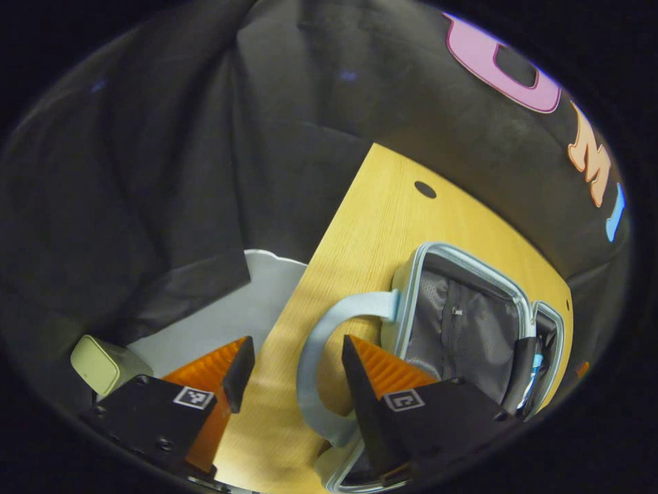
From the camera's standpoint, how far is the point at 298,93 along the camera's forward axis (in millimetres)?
378

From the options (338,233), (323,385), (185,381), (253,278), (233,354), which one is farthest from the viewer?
(253,278)

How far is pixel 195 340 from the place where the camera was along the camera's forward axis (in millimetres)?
576

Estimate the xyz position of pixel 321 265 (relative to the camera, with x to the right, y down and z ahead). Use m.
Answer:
(-0.008, 0.023, 0.238)

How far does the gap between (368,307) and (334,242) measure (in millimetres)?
111

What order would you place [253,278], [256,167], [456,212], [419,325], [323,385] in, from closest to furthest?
1. [323,385]
2. [419,325]
3. [456,212]
4. [256,167]
5. [253,278]

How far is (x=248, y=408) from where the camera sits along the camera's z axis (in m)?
0.12

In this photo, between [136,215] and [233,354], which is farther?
[136,215]

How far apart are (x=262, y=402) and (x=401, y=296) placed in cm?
15.8

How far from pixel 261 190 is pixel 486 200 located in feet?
2.14

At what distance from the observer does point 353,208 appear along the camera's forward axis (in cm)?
31.5

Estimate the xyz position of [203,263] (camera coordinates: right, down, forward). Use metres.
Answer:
(-0.381, 0.057, 0.587)

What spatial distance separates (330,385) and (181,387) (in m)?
0.14

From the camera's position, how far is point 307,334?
0.18m

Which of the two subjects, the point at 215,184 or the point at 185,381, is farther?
the point at 215,184

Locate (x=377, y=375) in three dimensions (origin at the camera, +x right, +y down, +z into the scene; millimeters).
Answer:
(26, 71, 89)

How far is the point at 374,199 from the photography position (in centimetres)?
34.5

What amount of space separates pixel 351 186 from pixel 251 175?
352 mm

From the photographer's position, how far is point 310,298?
210 millimetres

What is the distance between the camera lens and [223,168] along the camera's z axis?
0.46m

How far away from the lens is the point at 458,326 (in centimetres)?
19.2

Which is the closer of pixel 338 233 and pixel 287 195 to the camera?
pixel 338 233

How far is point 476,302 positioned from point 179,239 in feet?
2.07
